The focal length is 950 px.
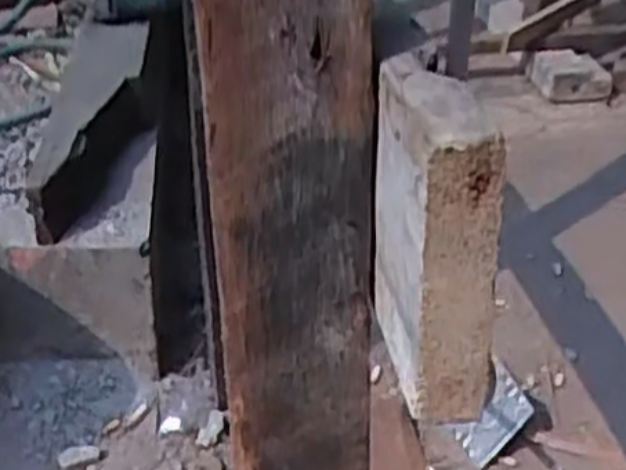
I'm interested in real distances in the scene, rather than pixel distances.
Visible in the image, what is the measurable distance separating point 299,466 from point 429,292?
0.147m

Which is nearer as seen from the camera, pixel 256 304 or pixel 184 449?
pixel 256 304

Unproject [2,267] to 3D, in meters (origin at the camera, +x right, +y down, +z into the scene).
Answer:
(-0.333, 0.035, 1.007)

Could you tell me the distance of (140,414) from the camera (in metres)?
1.026

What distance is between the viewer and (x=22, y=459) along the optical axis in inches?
37.97

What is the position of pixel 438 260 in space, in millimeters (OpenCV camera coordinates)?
(36, 7, 274)

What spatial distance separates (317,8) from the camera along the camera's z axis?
306 millimetres

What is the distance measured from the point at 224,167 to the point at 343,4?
2.66 inches

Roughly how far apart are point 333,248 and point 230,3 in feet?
0.312

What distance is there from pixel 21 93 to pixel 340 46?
3.979 ft

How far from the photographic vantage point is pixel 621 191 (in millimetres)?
1491

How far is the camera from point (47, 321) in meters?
1.040

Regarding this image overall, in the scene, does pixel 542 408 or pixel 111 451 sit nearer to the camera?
pixel 111 451

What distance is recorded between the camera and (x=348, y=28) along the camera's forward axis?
307mm

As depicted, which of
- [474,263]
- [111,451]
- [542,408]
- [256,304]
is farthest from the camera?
[542,408]

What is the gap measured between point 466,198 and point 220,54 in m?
0.096

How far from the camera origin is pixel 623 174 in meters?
1.540

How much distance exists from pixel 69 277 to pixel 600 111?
3.609 feet

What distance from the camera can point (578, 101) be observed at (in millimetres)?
1772

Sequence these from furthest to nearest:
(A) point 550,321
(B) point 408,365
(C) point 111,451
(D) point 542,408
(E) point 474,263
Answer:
(A) point 550,321 → (D) point 542,408 → (C) point 111,451 → (B) point 408,365 → (E) point 474,263

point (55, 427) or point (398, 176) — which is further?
point (55, 427)

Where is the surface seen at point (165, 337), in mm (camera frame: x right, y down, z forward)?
(-181, 126, 1159)

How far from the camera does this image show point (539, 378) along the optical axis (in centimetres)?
113.4
